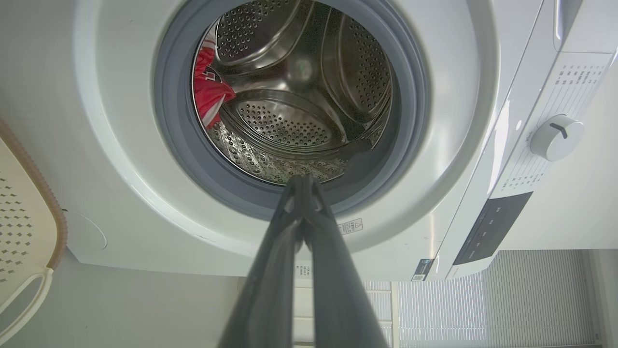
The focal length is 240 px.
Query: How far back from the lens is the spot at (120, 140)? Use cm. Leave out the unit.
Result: 33.1
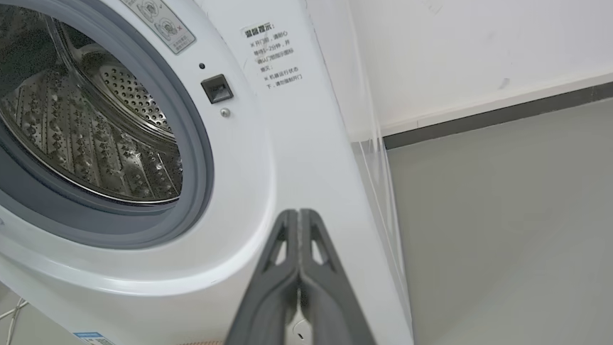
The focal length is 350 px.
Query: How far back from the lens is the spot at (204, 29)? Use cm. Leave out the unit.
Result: 28.2
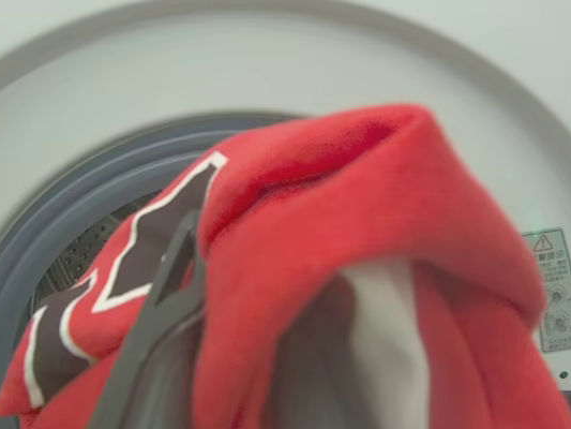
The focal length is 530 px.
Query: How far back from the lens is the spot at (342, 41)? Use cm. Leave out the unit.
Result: 27.2
